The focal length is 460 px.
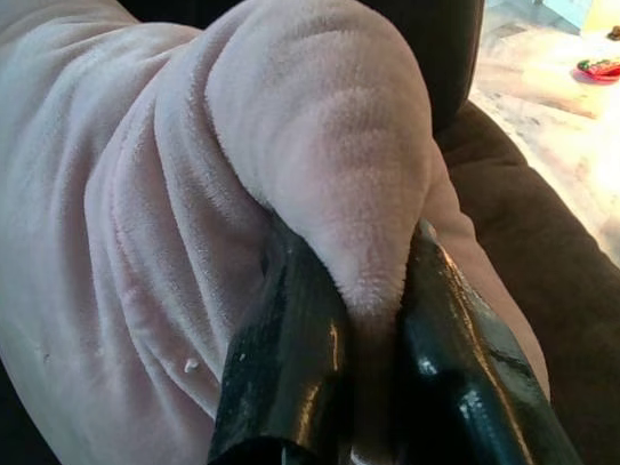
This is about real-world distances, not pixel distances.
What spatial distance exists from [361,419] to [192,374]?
2.10 inches

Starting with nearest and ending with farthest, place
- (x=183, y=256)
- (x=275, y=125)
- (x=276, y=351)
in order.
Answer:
1. (x=276, y=351)
2. (x=275, y=125)
3. (x=183, y=256)

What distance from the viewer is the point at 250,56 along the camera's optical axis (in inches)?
3.42

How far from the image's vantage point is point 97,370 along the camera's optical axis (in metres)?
0.131

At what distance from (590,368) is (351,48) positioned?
295mm

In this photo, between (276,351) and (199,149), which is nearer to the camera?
(276,351)

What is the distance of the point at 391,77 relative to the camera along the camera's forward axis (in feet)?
0.242

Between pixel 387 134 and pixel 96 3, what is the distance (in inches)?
10.27

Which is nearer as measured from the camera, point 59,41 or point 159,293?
point 159,293

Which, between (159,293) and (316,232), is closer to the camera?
(316,232)

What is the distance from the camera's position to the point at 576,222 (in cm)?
38.8

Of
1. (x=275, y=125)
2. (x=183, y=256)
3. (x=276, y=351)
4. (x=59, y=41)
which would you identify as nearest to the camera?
(x=276, y=351)

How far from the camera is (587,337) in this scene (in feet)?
0.998

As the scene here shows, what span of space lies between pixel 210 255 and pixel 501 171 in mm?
390

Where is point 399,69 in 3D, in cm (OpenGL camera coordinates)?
(1.5, 2.7, -7.6)

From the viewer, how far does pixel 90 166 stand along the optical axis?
0.483ft

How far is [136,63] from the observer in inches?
6.23

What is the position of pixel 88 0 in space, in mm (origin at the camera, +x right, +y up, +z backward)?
(-129, 135, -258)

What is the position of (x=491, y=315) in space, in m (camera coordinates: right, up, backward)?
(0.024, -0.011, -0.061)

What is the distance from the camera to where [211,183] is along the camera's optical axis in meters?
0.095

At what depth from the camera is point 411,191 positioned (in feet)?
0.221

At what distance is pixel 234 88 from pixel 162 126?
2.4 centimetres
